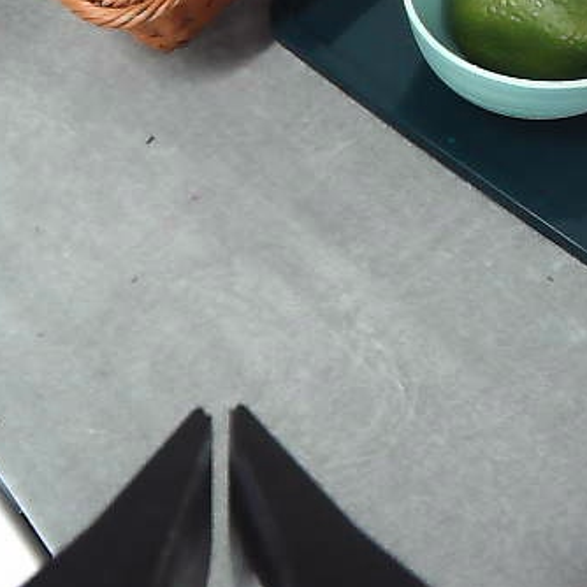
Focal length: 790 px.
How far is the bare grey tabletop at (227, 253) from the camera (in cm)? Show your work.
Physical span ≈ 23.9 cm
Opposite edges: (31, 517), (343, 99)
Span in the image = sqrt((343 - 31)^2 + (517 - 99)^2) = 522 px
Depth = focal length * physical span / span in the image = 790 * 23.9 / 522 = 36.2 cm
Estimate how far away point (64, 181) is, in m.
0.40
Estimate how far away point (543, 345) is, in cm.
31.8
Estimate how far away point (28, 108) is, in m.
0.43
